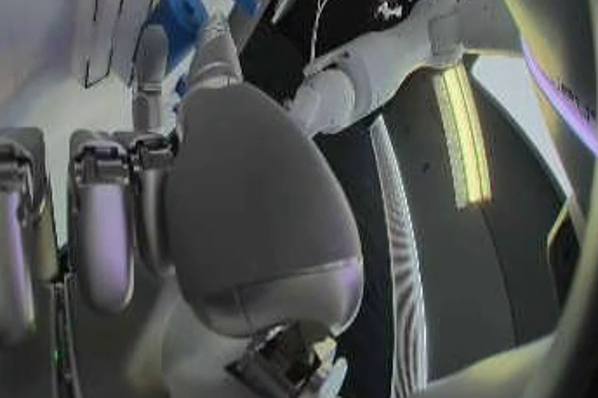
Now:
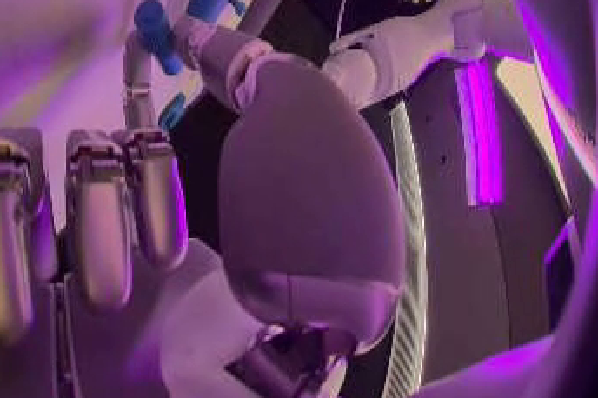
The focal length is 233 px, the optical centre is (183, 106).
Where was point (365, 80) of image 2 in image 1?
[343, 99]
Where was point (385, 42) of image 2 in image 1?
[360, 59]
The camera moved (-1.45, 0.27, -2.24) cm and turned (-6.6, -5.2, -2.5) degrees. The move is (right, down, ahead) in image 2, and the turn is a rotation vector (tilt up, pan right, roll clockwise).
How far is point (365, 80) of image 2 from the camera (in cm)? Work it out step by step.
Same point in image 1: (343, 99)
Lens distortion: too large to triangulate
Estimated depth ~ 31.0 cm
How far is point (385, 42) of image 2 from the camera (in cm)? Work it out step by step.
Same point in image 1: (360, 59)
Lens distortion: too large to triangulate
Estimated depth ~ 29.9 cm
